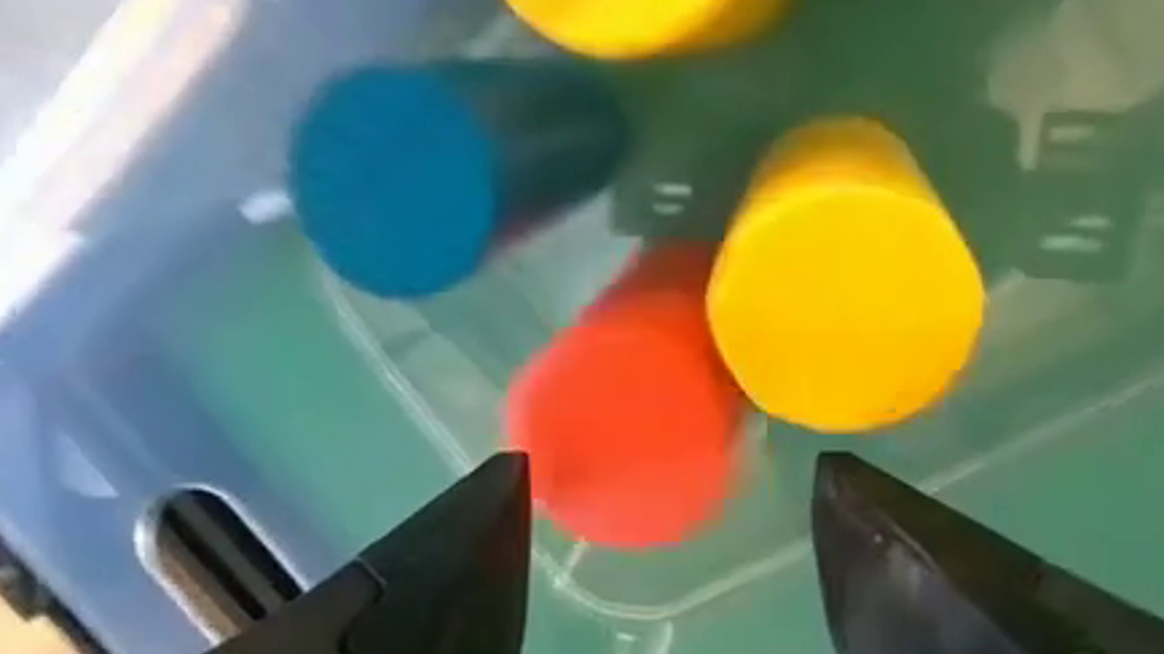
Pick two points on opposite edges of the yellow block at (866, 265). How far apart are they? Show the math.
Actual size ≈ 2.8 cm
Endpoints: (723, 352), (948, 216)
Apparent size = sqrt((948 - 723)^2 + (352 - 216)^2) = 263 px
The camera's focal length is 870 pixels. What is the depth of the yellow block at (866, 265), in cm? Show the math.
Distance = focal length * actual size / apparent size = 870 * 2.8 / 263 = 9.3 cm
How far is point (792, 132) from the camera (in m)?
0.150
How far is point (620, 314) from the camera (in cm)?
11.2
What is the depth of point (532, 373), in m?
0.111
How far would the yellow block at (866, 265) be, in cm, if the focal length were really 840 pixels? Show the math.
Distance = focal length * actual size / apparent size = 840 * 2.8 / 263 = 8.9 cm
